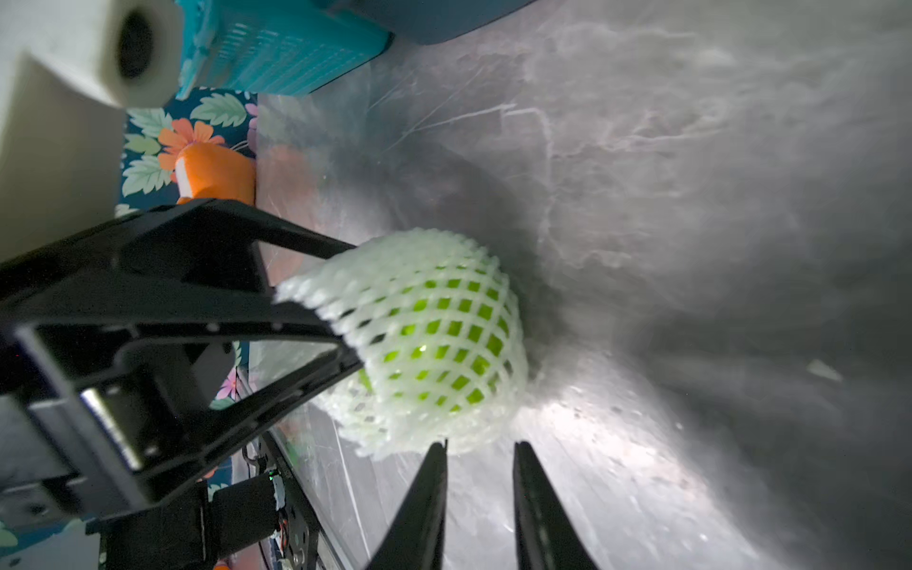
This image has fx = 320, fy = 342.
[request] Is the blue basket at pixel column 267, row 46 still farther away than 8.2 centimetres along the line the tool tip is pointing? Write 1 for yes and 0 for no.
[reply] 1
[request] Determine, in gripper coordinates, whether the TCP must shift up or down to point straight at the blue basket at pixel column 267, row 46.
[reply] up
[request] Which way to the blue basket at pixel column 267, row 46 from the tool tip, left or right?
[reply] left
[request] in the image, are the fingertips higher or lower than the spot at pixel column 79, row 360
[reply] lower
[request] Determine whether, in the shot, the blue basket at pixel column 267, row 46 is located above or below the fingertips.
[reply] above
